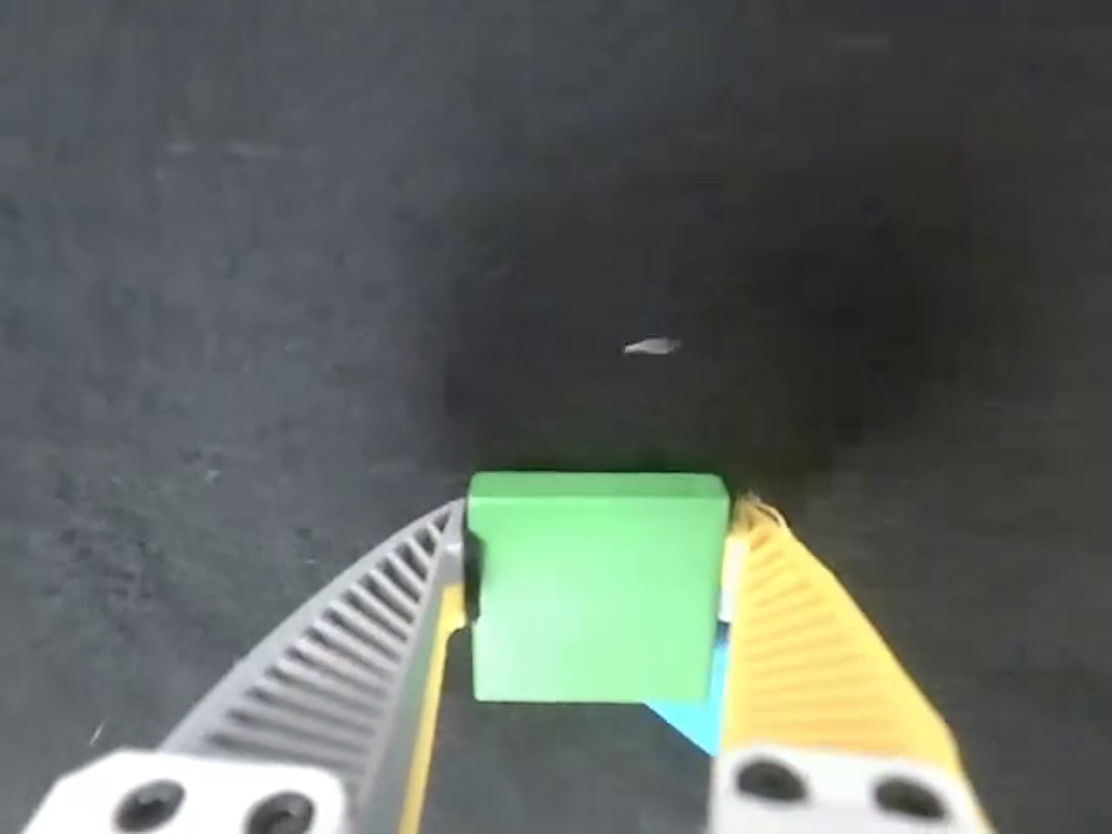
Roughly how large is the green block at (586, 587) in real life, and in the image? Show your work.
Actual size ≈ 3.4 cm
Edge pixels: (480, 587), (718, 587)
Apparent size = 718 - 480 = 238 px
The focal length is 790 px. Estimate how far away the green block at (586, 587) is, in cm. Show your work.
Distance = focal length · actual size / apparent size = 790 · 3.4 / 238 = 11.3 cm
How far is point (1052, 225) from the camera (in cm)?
10.6
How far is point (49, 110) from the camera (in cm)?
9.3
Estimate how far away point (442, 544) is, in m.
0.11
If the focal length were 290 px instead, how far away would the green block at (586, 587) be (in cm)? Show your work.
Distance = focal length · actual size / apparent size = 290 · 3.4 / 238 = 4.1 cm
